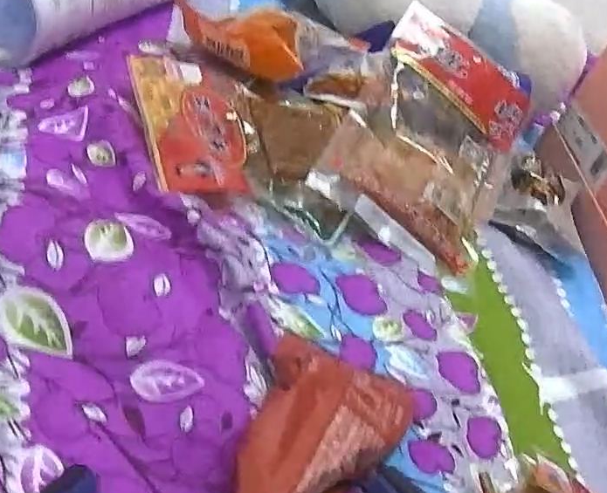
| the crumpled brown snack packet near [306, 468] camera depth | 6.9in. |
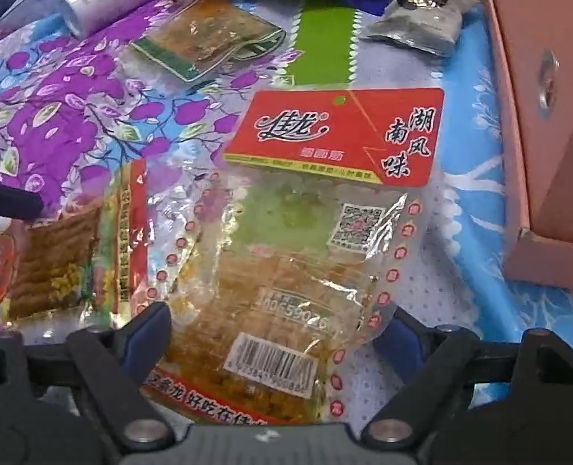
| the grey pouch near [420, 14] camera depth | 9.2in. |
